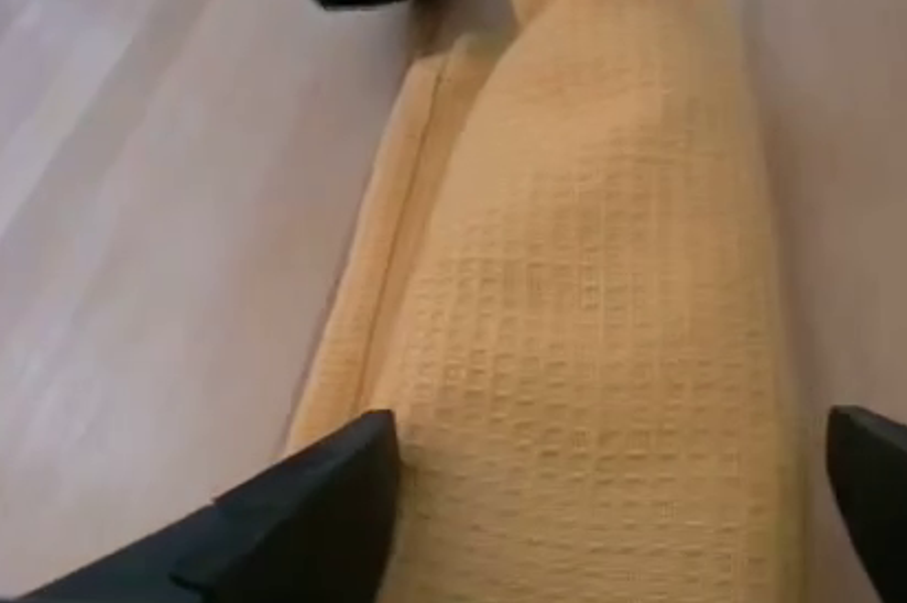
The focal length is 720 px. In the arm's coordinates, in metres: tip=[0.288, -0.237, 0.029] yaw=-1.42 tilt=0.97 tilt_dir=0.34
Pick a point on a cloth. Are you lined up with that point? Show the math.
Cloth: pixel (553, 324)
Going straight down, the gripper lands at: (616, 465)
Gap right in the image ≈ -0.008 m
Gap up in the image ≈ 0.026 m
Image right, in the arm's axes = (cos(yaw), sin(yaw)) = (cos(-1.42), sin(-1.42)) = (0.150, -0.989)
Image up, in the arm's axes = (-sin(yaw), cos(yaw)) = (0.989, 0.150)
Move = gap right × image right + gap up × image up = -0.008 × (0.150, -0.989) + 0.026 × (0.989, 0.150) = (0.025, 0.012) m
Goal = tip + move = (0.288, -0.237) + (0.025, 0.012) = (0.313, -0.225) m
Length of the move = √(0.025² + 0.012²) = 0.028 m
Lined up (within 0.02 m)? 0.028 ≥ 0.02, so no
